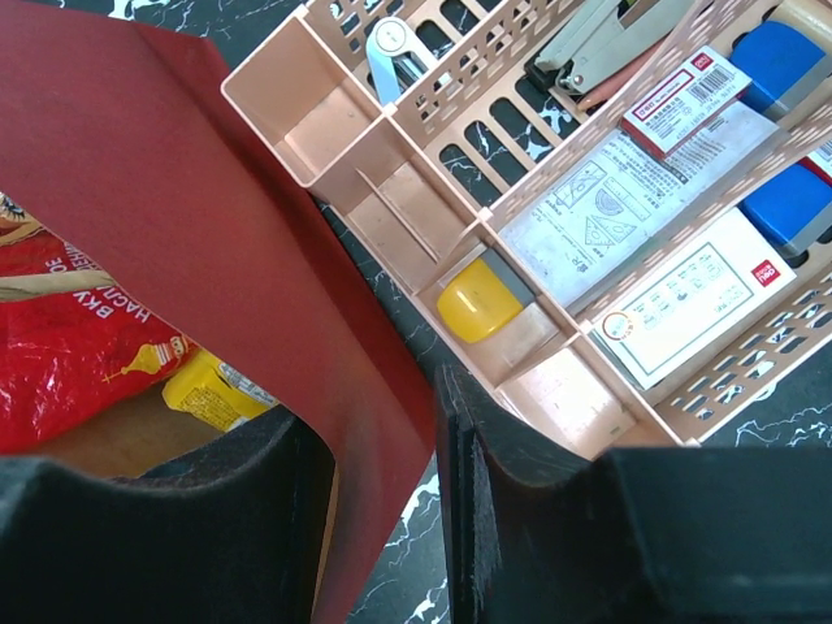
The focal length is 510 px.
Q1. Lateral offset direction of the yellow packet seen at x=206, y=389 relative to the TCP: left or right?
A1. Left.

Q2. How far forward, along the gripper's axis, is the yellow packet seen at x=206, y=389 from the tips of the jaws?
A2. Approx. 7.3 centimetres.

